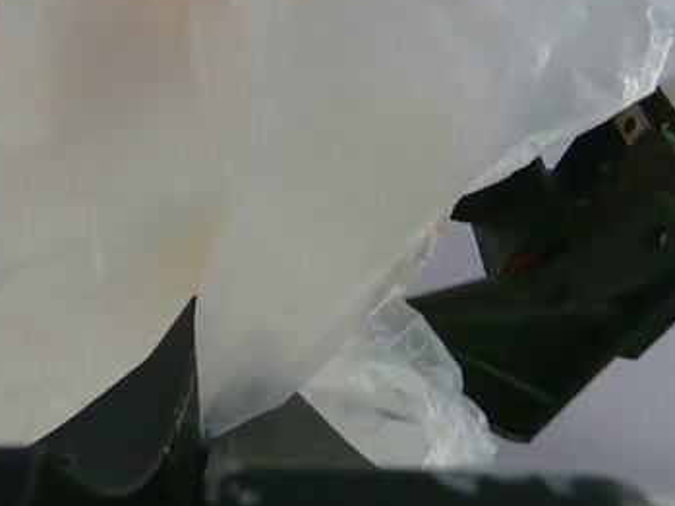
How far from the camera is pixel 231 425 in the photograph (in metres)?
0.086

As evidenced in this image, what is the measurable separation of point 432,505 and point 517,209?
26.3 centimetres

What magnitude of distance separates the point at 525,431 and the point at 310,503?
25.1cm

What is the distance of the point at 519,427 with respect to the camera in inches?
10.59

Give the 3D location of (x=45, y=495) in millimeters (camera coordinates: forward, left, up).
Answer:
(37, 15, -12)

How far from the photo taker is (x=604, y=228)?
0.256m

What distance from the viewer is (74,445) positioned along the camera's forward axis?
0.250 ft

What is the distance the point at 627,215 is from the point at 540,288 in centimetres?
3.5

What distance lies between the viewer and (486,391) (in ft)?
0.856

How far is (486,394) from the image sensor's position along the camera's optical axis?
262mm

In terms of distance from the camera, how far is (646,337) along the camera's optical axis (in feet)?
0.809

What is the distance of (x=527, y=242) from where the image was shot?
10.98 inches

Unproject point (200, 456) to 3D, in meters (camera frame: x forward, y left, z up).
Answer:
(0.079, 0.014, -0.021)

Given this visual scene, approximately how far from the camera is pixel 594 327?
0.249 m

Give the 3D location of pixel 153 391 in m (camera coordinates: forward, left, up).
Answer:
(0.094, 0.023, -0.017)
